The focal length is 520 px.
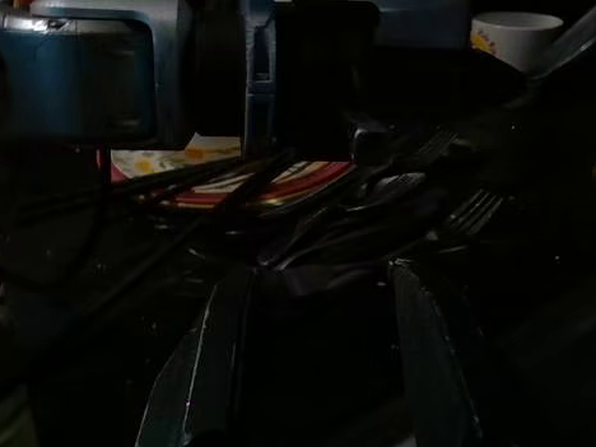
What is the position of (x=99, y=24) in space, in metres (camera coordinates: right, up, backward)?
(-0.067, 0.068, -0.168)

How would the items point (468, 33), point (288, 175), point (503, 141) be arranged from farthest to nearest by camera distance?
point (468, 33) > point (503, 141) > point (288, 175)

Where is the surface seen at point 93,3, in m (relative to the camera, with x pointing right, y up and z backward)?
(-0.070, 0.075, -0.169)

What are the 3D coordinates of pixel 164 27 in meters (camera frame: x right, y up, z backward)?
(-0.046, 0.068, -0.171)

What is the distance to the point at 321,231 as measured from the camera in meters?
0.323

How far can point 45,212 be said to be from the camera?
0.334m

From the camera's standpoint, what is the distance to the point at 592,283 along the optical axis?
0.305m

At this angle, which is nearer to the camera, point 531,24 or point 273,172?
point 273,172

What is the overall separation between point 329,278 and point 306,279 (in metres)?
0.013

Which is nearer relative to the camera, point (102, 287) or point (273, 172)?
point (102, 287)

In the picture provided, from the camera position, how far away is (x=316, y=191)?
1.138ft

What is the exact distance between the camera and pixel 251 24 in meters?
0.168

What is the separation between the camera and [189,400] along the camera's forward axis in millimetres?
70

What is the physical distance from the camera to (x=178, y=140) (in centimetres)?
19.3

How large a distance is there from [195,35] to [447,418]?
0.155 meters

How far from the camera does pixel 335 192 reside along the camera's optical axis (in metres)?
0.347

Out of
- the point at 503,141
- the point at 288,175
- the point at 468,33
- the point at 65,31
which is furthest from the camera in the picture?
the point at 468,33

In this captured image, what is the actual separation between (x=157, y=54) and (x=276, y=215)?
170mm

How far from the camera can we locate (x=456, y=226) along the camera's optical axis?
12.96 inches

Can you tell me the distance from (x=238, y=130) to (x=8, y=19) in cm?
8.7

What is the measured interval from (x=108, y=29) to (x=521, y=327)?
0.245m

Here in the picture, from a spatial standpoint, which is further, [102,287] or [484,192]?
[484,192]

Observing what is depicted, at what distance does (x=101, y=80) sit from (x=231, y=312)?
0.122 meters
